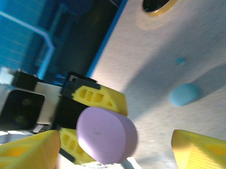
**Question:** Which is at less depth: the blue case at column 183, row 94 or the blue earbud at column 180, row 61?
1) the blue earbud
2) the blue case
**Answer:** 2) the blue case

**Question:** Please estimate the real-world length of the blue case at column 183, row 94, taking its longest visible dimension.
1) 1.2 inches
2) 1.7 inches
3) 2.4 inches
4) 3.6 inches
**Answer:** 3) 2.4 inches

**Question:** To grasp the blue case at column 183, row 94, what opening width is needed?
1) 0.7 inches
2) 1.1 inches
3) 0.5 inches
4) 1.6 inches
**Answer:** 4) 1.6 inches

